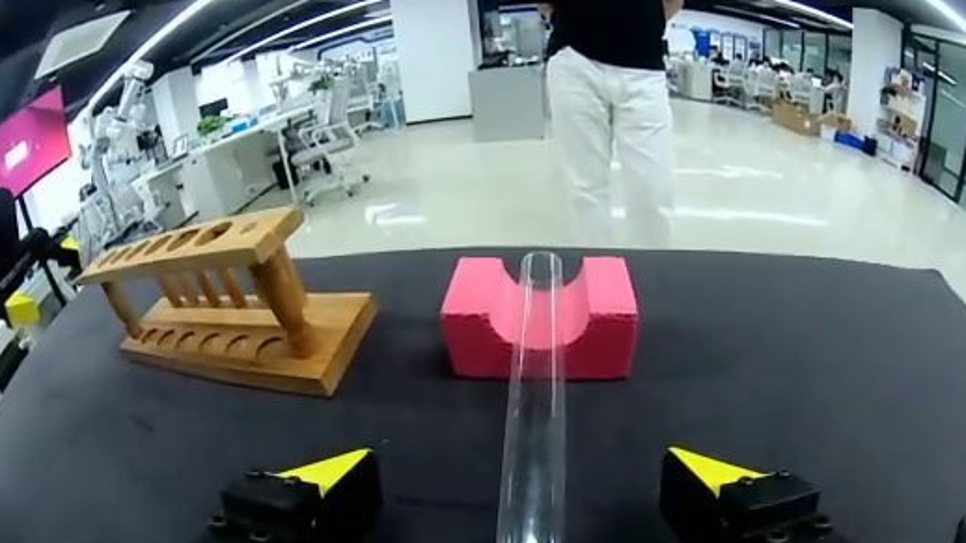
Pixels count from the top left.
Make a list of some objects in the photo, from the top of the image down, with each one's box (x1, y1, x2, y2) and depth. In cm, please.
- white desk: [681, 60, 714, 101]; 482.4 cm
- white office chair: [725, 60, 748, 108]; 474.0 cm
- white office chair: [712, 63, 742, 106]; 489.1 cm
- white office chair: [744, 65, 778, 112]; 445.5 cm
- white office chair: [789, 75, 813, 108]; 403.4 cm
- white office chair: [347, 77, 384, 136]; 409.6 cm
- white office chair: [291, 78, 369, 207]; 266.4 cm
- cardboard box: [772, 99, 821, 136]; 411.2 cm
- white desk: [134, 104, 315, 220]; 256.7 cm
- wooden test tube rack: [80, 209, 377, 396]; 21.3 cm
- pink foam block: [442, 258, 638, 381]; 16.1 cm

